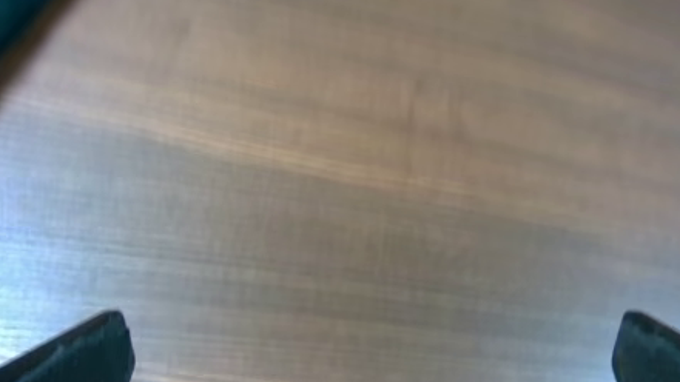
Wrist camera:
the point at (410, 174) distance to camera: 0.324 metres
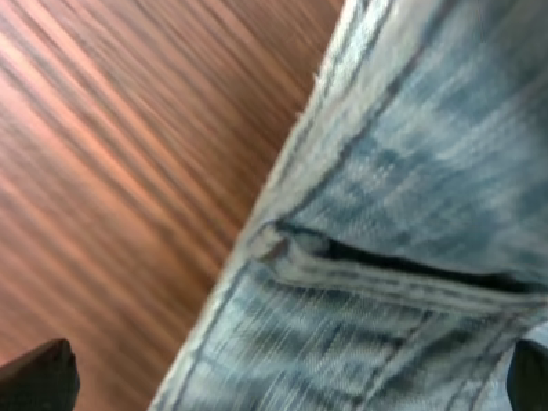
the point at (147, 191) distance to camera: 0.110 metres
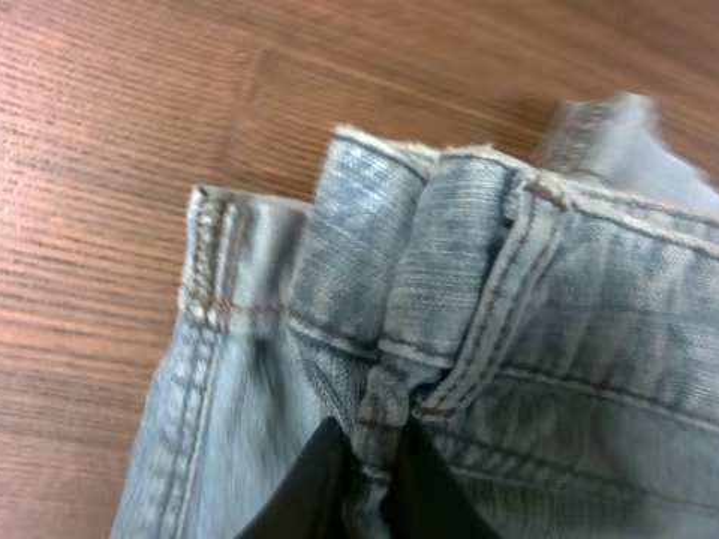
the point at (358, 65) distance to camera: 0.148 metres
